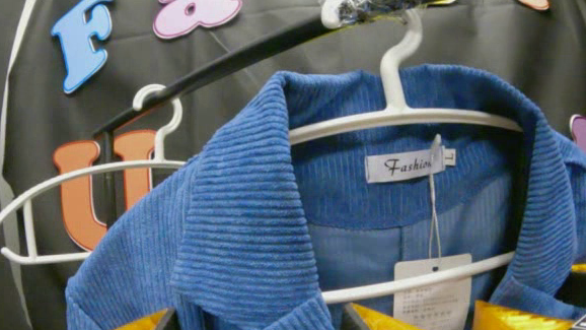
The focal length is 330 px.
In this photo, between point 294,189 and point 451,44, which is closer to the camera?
point 294,189

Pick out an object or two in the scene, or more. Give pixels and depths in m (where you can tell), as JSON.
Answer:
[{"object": "blue ribbed shirt", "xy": [243, 225], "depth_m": 0.119}, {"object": "white hanger", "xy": [400, 119]}]

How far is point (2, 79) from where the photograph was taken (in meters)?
0.583

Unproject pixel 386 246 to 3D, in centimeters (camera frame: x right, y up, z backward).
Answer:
(5.0, -4.8, -16.0)

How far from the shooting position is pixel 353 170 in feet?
0.520

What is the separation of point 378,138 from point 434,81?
46 millimetres

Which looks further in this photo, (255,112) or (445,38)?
(445,38)

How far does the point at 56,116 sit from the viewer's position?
25.22 inches

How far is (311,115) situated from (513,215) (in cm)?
13.2

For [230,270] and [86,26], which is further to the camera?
[86,26]

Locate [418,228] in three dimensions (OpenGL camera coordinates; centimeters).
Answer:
(6.7, -3.8, -16.0)

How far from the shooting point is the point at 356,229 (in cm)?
16.1

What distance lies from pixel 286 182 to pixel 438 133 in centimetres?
9.1

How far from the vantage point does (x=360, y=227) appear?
0.161m

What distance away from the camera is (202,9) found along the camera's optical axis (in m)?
0.624

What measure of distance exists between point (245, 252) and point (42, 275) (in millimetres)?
834

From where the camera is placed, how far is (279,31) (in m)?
0.195

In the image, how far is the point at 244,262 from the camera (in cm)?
11.7
